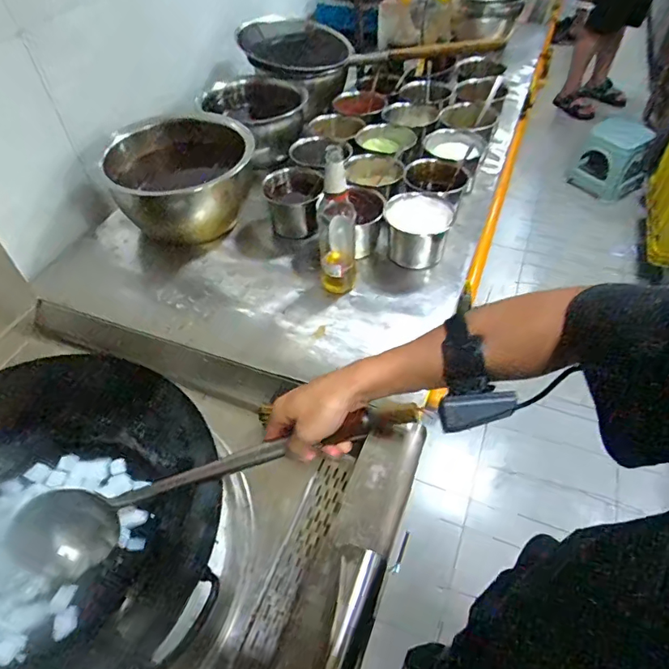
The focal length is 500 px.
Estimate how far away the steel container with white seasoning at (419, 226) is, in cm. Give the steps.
Opposite edges: (418, 192), (418, 270)
True size ≈ 14.7 cm
Apparent size = 270 - 192 = 78 px
Depth = focal length * true size / apparent size = 500 * 14.7 / 78 = 94.2 cm
